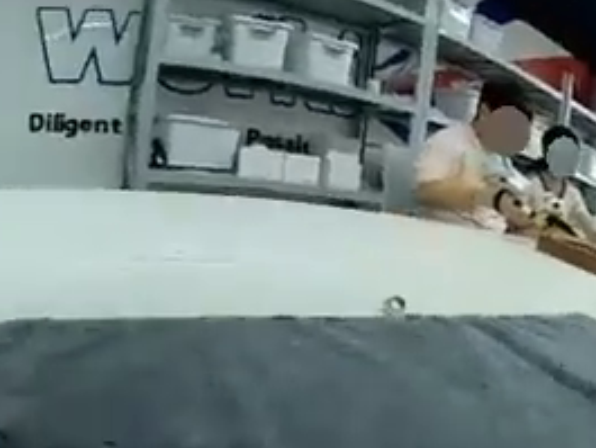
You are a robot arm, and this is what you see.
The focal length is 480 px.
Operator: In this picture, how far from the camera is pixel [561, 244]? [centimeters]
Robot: 131.7
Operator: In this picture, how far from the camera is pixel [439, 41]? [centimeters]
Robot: 293.8
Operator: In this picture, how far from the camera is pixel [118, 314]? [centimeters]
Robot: 33.0
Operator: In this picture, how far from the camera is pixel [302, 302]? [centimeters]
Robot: 42.7
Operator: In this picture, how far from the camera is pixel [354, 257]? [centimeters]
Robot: 66.6
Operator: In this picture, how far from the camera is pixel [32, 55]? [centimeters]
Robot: 226.0
